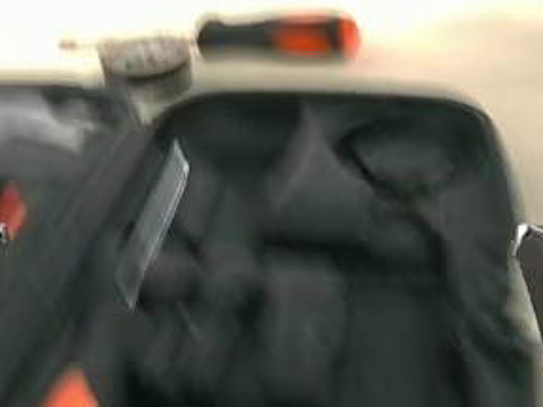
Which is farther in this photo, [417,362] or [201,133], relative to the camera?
[201,133]

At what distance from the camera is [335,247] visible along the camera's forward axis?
10.27 inches

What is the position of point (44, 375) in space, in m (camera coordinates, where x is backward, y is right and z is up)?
(-0.204, -0.064, -0.049)

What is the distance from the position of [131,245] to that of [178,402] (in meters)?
0.07

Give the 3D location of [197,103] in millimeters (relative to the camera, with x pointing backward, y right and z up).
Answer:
(-336, -34, 45)

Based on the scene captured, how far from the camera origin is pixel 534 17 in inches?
17.59

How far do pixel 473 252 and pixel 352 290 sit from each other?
4.0 centimetres

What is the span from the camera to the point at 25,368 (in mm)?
205

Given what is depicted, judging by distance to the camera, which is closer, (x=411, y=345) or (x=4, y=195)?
(x=411, y=345)

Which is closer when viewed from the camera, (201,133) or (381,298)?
(381,298)

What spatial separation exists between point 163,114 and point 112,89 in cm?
3.5

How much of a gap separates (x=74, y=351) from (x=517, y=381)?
0.395 feet

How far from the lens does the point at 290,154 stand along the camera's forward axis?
29.7cm

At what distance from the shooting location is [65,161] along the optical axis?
29.4 cm

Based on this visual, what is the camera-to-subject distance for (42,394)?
19.9 centimetres

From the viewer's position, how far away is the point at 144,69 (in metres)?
0.40

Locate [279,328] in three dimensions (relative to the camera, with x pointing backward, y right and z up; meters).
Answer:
(-0.219, 0.002, -0.037)

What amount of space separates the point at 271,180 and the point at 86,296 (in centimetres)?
8.4

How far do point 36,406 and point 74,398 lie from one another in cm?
1.0

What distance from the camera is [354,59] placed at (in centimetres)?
42.3

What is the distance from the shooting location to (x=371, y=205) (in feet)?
0.89
